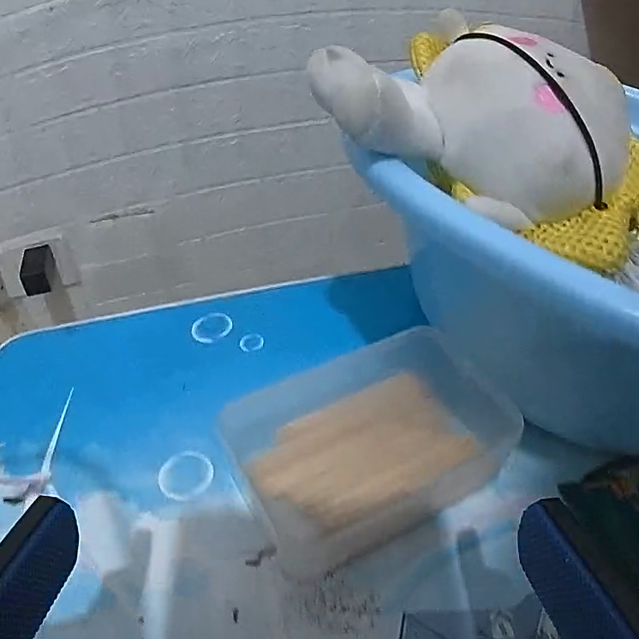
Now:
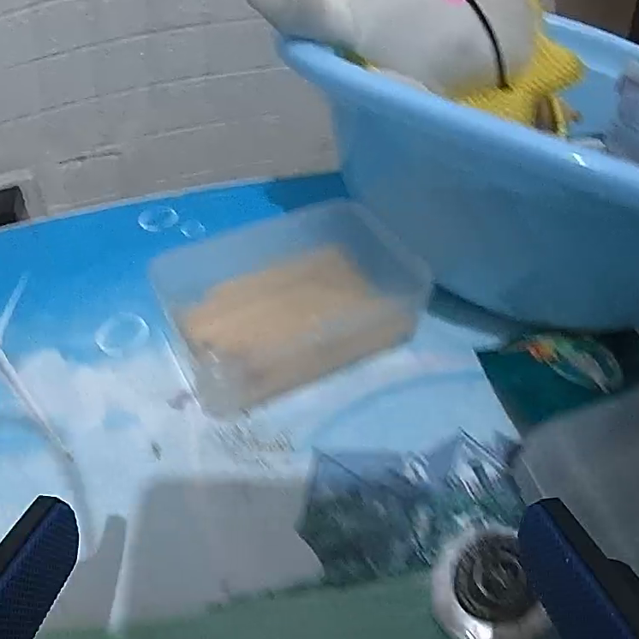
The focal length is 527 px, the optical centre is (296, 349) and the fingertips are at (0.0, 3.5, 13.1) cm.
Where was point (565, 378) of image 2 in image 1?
out of view
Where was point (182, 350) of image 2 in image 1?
[255, 501]
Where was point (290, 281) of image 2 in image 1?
[367, 419]
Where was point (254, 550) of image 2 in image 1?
out of view
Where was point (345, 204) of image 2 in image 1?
[423, 330]
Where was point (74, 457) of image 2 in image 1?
[145, 620]
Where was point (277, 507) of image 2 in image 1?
out of view
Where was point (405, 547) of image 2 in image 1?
out of view
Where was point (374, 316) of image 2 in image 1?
[458, 458]
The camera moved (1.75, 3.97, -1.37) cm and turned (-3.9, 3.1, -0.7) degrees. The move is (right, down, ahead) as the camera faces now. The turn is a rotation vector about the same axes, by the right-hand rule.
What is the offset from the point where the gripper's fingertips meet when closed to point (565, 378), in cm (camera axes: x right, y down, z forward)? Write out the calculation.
Same point in image 1: out of view, so can't triangulate
Depth ~ 17.1 cm
Right of the camera ~ 9.6 cm
Down from the camera ~ 1.0 cm
Offset = (right, down, depth) - fingertips = (9.6, 1.0, 17.1) - (0.0, 3.5, 13.1) = (9.6, -2.5, 4.0) cm
Would the fingertips close on that exact spot? no
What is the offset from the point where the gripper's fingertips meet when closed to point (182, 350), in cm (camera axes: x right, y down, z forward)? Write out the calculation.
Same point in image 1: (255, 501)
Lens distortion: small
Without the rotation = (255, 501) rotated by (3.9, -3.1, 0.7) degrees = (225, 463)
Shift in y = 463 - 350 = 113 px
Pixels from centre = 463 - 349 = 114 px
Depth = (focal length * move down - pixels from centre * move ahead) / shift = (527 * 3.97 - 114 * (-1.37)) / 113 = (2092.19 - (-156.18)) / 113 = 2248.37 / 113 = 19.9 cm
Right of the camera = (x - centre x) * depth / focal length = (182 - 296) * 19.9 / 527 = -4.3 cm
Down from the camera = (y - centre y) * depth / focal length = (350 - 349) * 19.9 / 527 = 0.0 cm
Offset = (right, down, depth) - fingertips = (-4.3, 0.0, 19.9) - (0.0, 3.5, 13.1) = (-4.3, -3.5, 6.8) cm
Would the fingertips close on that exact spot? no
